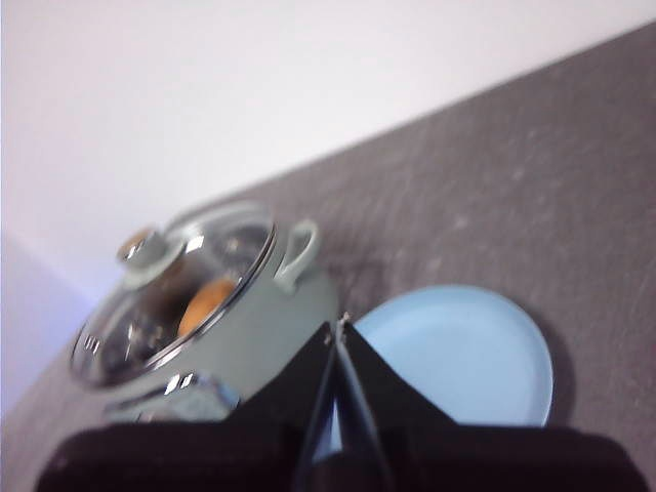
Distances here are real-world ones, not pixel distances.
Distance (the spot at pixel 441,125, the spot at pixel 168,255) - 475 millimeters
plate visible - yep
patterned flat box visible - nope
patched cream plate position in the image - patched cream plate not found
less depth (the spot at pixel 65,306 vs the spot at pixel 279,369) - the spot at pixel 279,369
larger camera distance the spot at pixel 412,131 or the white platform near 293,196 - white platform not found
